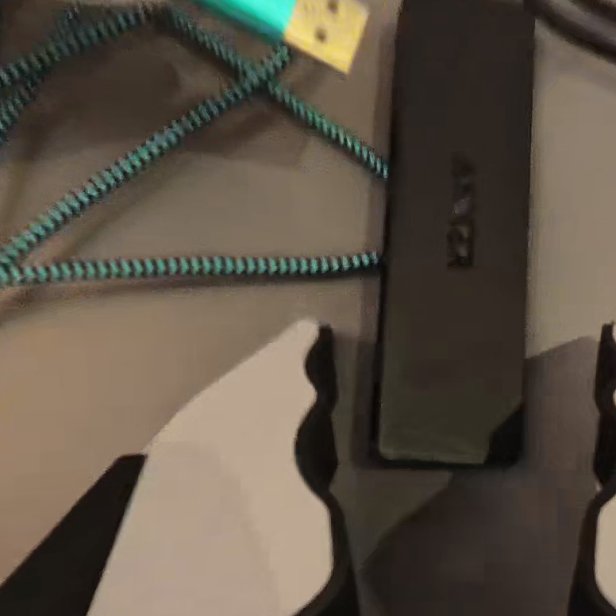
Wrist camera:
(1) What's the distance to the spot at (445, 17) from the camera position (mm)? Tell me briefly.
Solution: 149 mm.
(2) How far off is the spot at (572, 409) from whoever took this picture (mm)? Tell me briefly.
Solution: Somewhere near 135 mm.
(3) what depth is the spot at (55, 482) at
Report lengths in mm. Tell me briefly.
Solution: Roughly 152 mm.
(4) From the spot at (163, 511), how far is the spot at (445, 17) (mm)? Tell me briefly.
Solution: Estimated: 122 mm.
(5) Which is nearer in depth, the spot at (163, 511) or the spot at (467, 269)? Tell me briefly.
Solution: the spot at (163, 511)
(6) Given 270 mm, is the spot at (254, 383) nearer the camera than that? Reply YES or NO.
Solution: YES
(7) What's the depth to the spot at (425, 316) (mm)? Tell me briefly.
Solution: I'd say 133 mm.
(8) Distance from the spot at (55, 482) to the spot at (425, 316) (mm)? Tell me briefly.
Solution: It comes to 86 mm.
